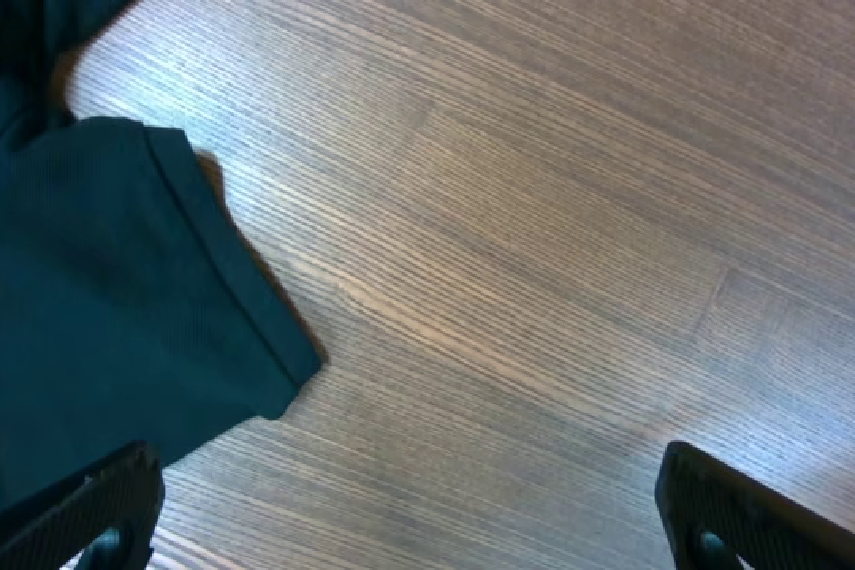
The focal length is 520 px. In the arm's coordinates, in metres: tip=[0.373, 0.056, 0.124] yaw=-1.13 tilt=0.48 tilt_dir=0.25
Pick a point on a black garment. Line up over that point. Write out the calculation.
Black garment: at (105, 333)
Spot straight below the gripper: (380, 366)
Error right in the picture: about -0.112 m
Error up in the picture: about 0.015 m
Picture right, in the arm's axes = (cos(yaw), sin(yaw)) = (cos(-1.13), sin(-1.13)) = (0.427, -0.904)
Picture up, in the arm's axes = (-sin(yaw), cos(yaw)) = (0.904, 0.427)
Move = error right * picture right + error up * picture up = -0.112 * (0.427, -0.904) + 0.015 * (0.904, 0.427) = (-0.034, 0.108) m
New position = tip + move = (0.373, 0.056) + (-0.034, 0.108) = (0.339, 0.164) m
Length of the move = sqrt((-0.034)^2 + 0.108^2) = 0.113 m
Lined up before moving (within 0.02 m)? 0.113 >= 0.02, so no
